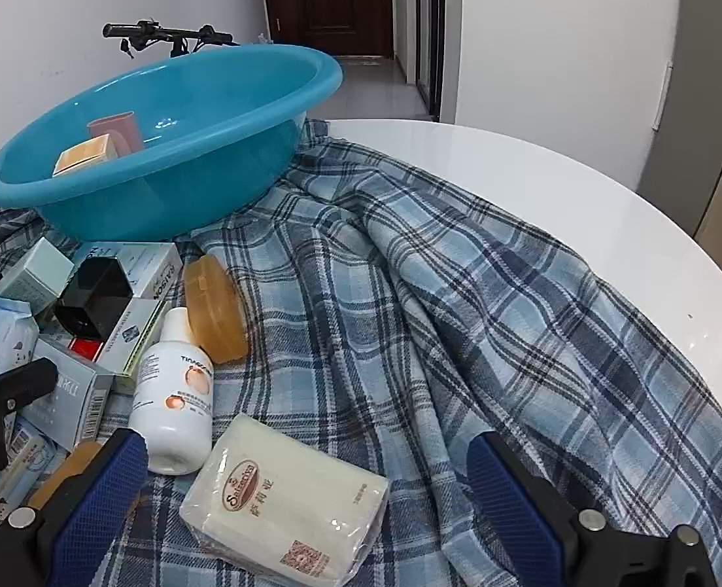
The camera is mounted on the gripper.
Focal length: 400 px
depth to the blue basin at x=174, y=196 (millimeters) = 244
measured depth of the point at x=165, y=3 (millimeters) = 1386
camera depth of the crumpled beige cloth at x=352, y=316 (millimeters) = not in this picture
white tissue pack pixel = x=286, y=504
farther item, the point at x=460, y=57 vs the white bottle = point at x=460, y=57
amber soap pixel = x=214, y=307
